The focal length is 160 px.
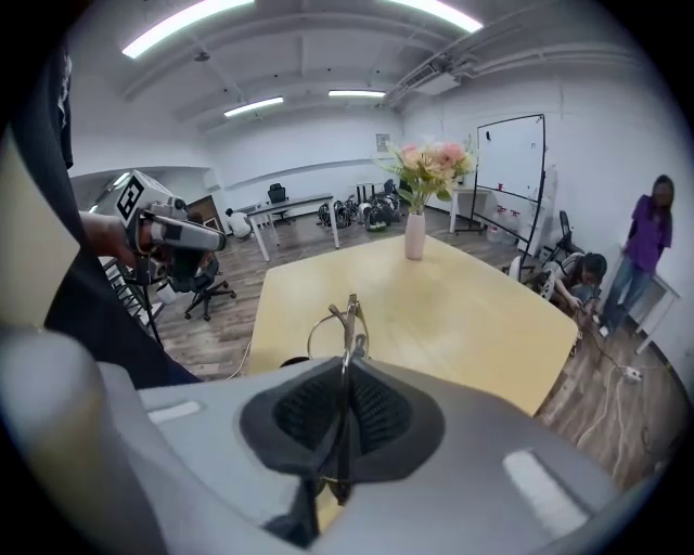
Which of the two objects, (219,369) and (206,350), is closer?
(219,369)

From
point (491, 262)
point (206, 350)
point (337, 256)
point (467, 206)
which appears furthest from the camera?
point (467, 206)

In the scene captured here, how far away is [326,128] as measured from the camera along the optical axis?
363.5 cm

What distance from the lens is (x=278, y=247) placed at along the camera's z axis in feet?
9.519

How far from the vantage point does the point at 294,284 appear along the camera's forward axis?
0.430 m

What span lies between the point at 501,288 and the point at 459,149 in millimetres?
315

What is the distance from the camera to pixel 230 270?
2351 millimetres

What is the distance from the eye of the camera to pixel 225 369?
0.952 metres

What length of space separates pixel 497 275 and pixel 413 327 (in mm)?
296

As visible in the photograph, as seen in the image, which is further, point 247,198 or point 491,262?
point 247,198

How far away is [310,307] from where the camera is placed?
345 mm

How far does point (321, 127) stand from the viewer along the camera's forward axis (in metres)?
3.585

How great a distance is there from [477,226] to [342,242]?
2.746 meters

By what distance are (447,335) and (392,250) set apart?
34.1 centimetres

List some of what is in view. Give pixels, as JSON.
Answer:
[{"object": "glasses", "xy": [338, 322]}]

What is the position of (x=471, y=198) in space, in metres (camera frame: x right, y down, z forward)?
(2.553, -1.639, 2.752)

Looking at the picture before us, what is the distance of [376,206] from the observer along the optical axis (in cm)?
299.9

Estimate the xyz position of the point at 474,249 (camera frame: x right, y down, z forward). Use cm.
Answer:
(182.9, -40.3, 202.5)
